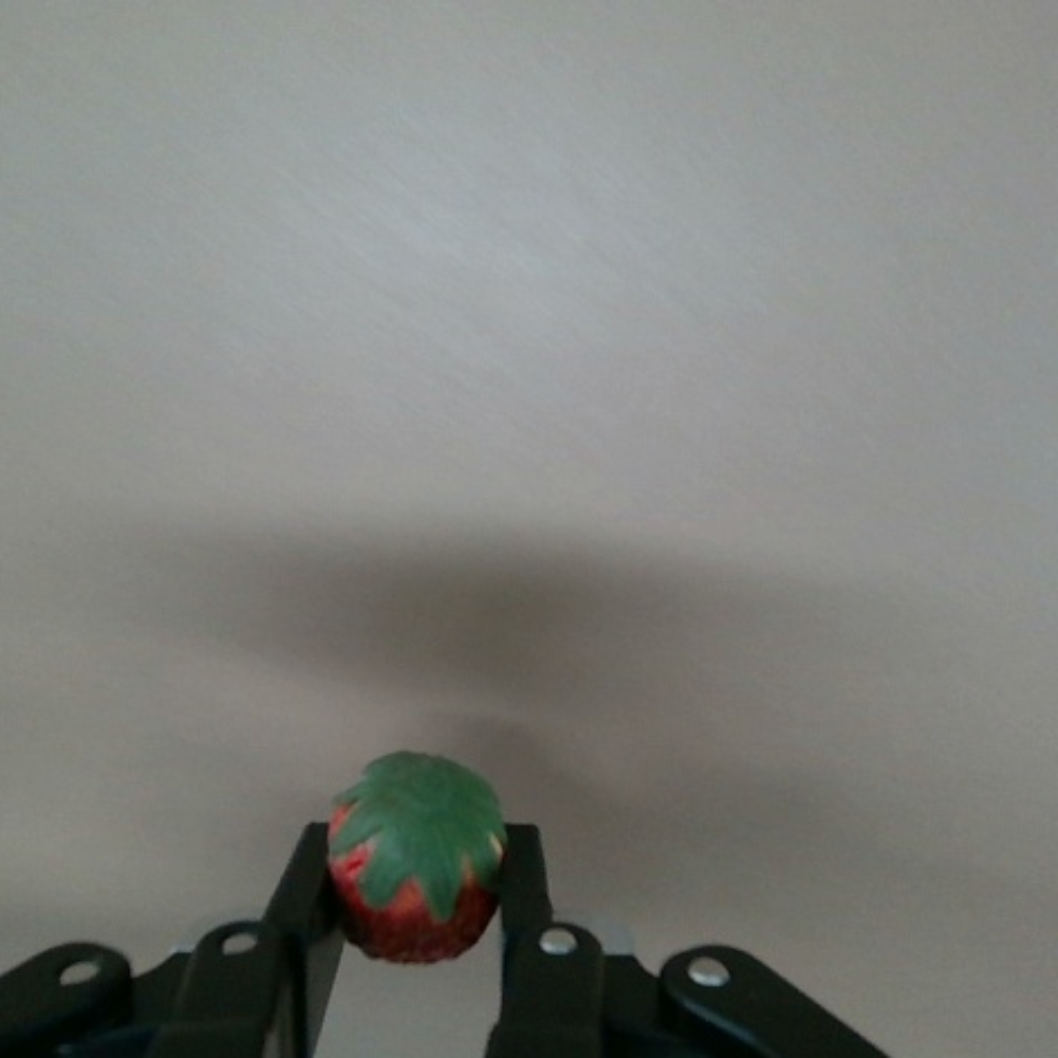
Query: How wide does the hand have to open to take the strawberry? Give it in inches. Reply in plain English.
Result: I'd put it at 1.1 inches.
